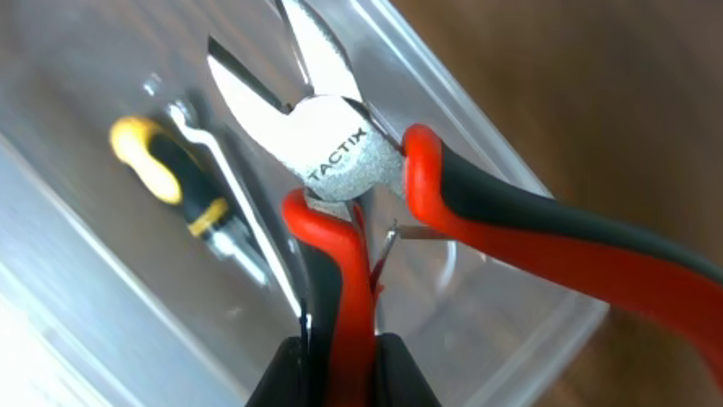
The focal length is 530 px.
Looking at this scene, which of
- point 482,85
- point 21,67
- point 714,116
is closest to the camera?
point 21,67

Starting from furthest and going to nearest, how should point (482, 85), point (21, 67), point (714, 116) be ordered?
point (714, 116), point (482, 85), point (21, 67)

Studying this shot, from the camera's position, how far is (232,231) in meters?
0.296

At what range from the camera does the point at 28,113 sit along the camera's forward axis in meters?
0.274

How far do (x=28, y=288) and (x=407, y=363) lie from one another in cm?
27.1

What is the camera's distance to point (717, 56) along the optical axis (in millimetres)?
354

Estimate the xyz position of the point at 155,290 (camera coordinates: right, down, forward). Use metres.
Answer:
(-0.115, 0.048, 0.290)

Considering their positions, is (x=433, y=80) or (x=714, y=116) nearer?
(x=433, y=80)

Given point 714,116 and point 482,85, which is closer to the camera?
point 482,85

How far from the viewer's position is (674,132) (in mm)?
349

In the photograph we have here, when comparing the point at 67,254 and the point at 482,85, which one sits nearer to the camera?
the point at 67,254

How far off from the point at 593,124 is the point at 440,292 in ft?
0.472

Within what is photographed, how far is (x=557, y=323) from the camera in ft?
1.105

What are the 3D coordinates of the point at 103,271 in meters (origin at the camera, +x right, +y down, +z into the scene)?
(-0.142, 0.037, 0.284)

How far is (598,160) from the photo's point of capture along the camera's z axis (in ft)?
1.113

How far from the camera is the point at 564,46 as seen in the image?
0.333 meters

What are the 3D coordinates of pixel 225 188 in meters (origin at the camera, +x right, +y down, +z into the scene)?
(-0.077, -0.009, 0.295)

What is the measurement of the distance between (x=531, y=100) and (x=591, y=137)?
0.047 metres

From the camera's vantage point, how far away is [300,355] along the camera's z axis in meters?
0.085

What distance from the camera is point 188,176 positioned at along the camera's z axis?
27.2 cm

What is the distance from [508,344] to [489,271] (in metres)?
0.047

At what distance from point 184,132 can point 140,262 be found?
3.01 inches

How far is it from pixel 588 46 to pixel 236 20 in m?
0.218
